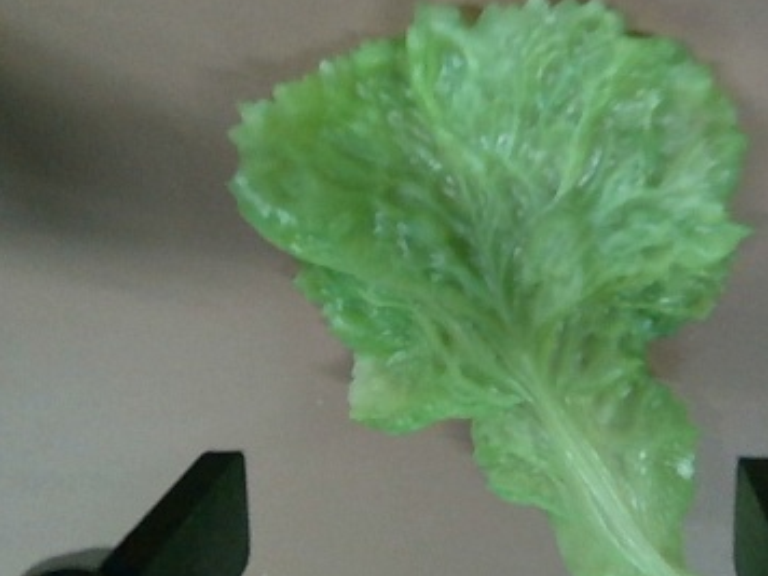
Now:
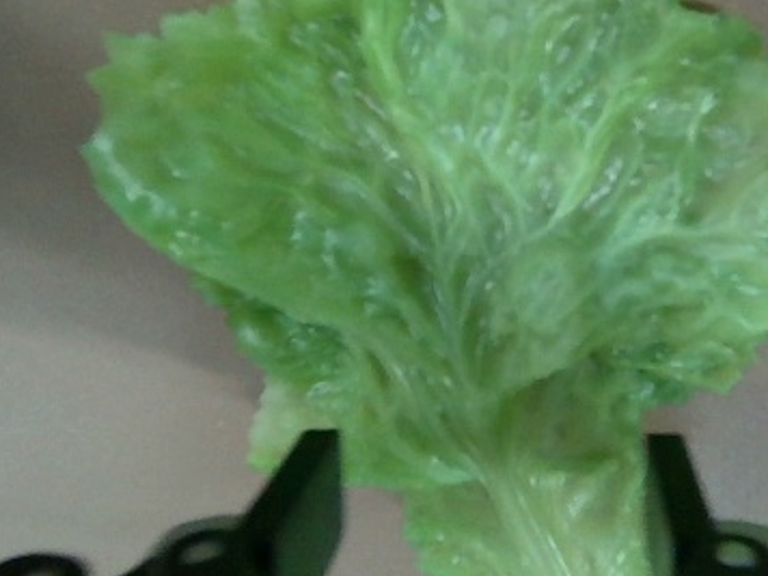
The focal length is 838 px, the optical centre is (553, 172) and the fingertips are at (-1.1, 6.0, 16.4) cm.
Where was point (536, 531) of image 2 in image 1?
[574, 434]
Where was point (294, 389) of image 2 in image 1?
[377, 360]
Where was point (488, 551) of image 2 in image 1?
[541, 461]
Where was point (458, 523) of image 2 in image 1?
[515, 443]
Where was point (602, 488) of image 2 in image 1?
[622, 403]
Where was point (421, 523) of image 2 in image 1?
[487, 448]
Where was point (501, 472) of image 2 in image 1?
[543, 392]
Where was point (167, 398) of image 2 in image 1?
[277, 385]
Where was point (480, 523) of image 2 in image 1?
[532, 438]
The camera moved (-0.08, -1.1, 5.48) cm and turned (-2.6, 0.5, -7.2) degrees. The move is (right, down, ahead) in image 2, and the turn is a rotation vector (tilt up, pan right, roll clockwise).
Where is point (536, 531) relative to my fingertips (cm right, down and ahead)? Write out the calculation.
In image 1: (574, 434)
Lens distortion: small
Corrected for the turn = (574, 434) rotated by (2.6, -0.5, 7.2) degrees = (536, 393)
Parallax in y = 393 - 531 = -138 px
Pixels from centre = 393 - 172 = 221 px
Depth = (focal length * move down - pixels from centre * move ahead) / parallax = (838 * (-1.1) - 221 * 5.48) / (-138) = (-921.8 - 1211.08) / (-138) = -2132.88 / (-138) = 15.5 cm
Right of the camera = (x - centre x) * depth / focal length = (536 - 553) * 15.5 / 838 = -0.3 cm
Down from the camera = (y - centre y) * depth / focal length = (531 - 172) * 15.5 / 838 = 6.6 cm
From the fingertips = (right, down, depth) - fingertips = (-0.3, 6.6, 15.5) - (-1.1, 6.0, 16.4) = (0.8, 0.6, -0.9) cm
Is that point where the fingertips would close? yes
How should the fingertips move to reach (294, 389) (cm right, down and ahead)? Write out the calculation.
In image 1: (377, 360)
Lens distortion: small
Corrected for the turn = (377, 360) rotated by (2.6, -0.5, 7.2) degrees = (351, 297)
Parallax in y = 297 - 389 = -92 px
Pixels from centre = 297 - 172 = 125 px
Depth = (focal length * move down - pixels from centre * move ahead) / parallax = (838 * (-1.1) - 125 * 5.48) / (-92) = (-921.8 - 685) / (-92) = -1606.8 / (-92) = 17.5 cm
Right of the camera = (x - centre x) * depth / focal length = (294 - 553) * 17.5 / 838 = -5.4 cm
Down from the camera = (y - centre y) * depth / focal length = (389 - 172) * 17.5 / 838 = 4.5 cm
From the fingertips = (right, down, depth) - fingertips = (-5.4, 4.5, 17.5) - (-1.1, 6.0, 16.4) = (-4.3, -1.5, 1.1) cm
Is that point where the fingertips would close? maybe
